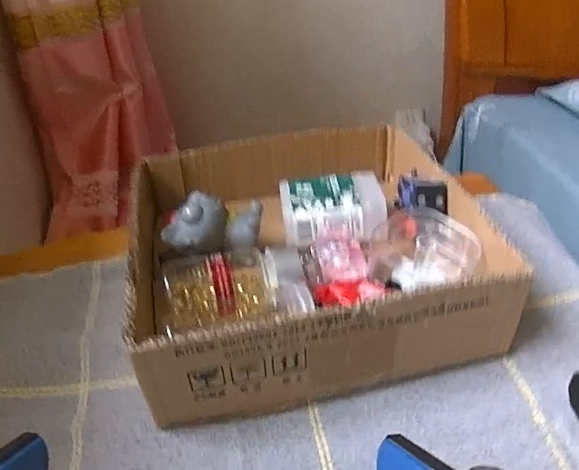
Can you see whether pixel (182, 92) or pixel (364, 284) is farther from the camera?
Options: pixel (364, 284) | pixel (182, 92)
pixel (182, 92)
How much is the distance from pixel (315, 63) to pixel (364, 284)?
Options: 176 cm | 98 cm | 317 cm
98 cm
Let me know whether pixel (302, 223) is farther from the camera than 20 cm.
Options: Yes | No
Yes
